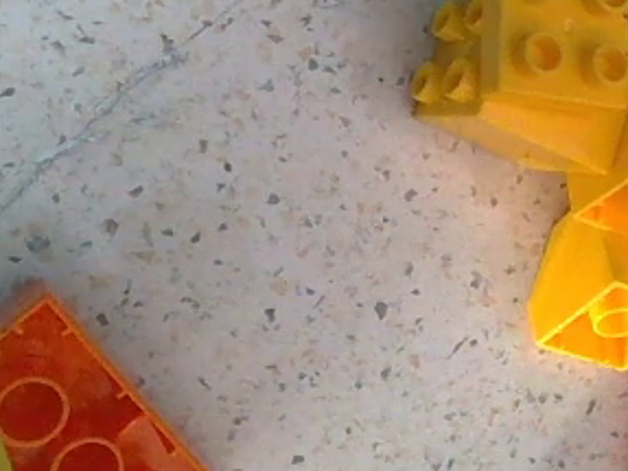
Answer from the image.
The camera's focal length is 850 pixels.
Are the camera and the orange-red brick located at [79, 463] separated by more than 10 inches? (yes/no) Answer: No
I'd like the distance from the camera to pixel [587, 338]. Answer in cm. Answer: 22.1 centimetres
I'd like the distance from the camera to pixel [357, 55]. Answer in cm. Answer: 20.0 centimetres
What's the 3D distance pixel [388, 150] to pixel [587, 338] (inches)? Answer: 2.9 inches
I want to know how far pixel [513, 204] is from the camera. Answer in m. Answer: 0.219 metres
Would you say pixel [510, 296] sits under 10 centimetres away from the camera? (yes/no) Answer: No
